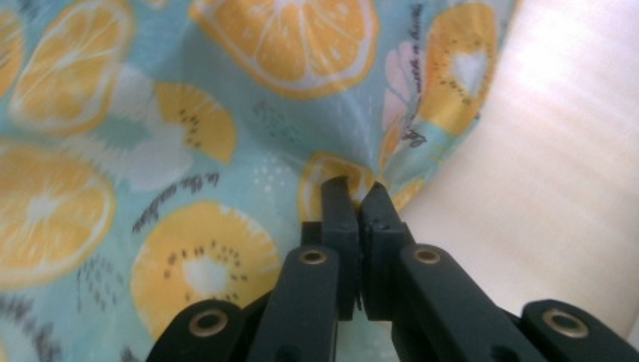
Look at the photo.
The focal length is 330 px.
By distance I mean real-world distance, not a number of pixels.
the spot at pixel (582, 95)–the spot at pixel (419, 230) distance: 0.11 m
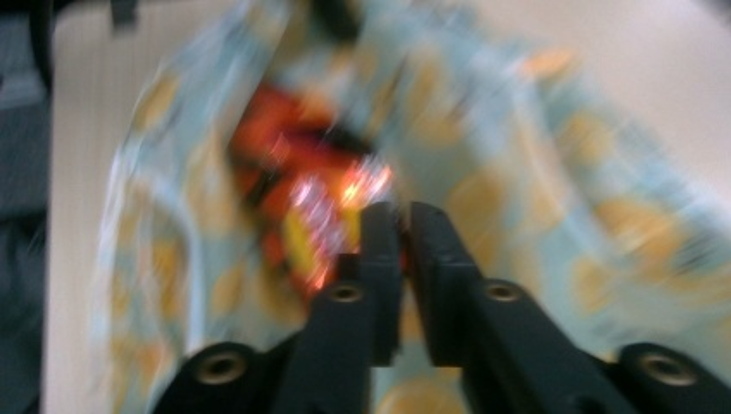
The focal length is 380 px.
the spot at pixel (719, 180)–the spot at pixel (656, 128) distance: 0.05 m
